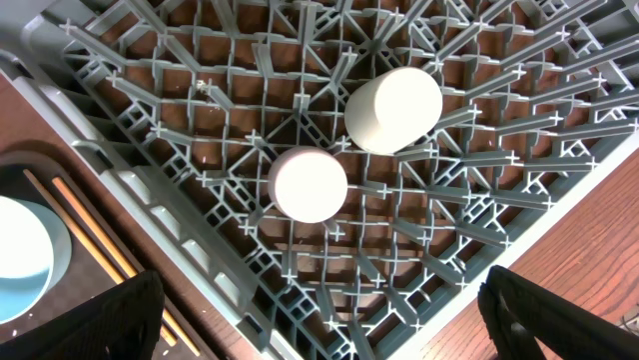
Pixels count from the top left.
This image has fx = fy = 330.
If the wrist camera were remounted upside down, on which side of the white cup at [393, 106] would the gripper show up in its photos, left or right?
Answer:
Right
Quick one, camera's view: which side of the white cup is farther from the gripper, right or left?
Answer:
Right
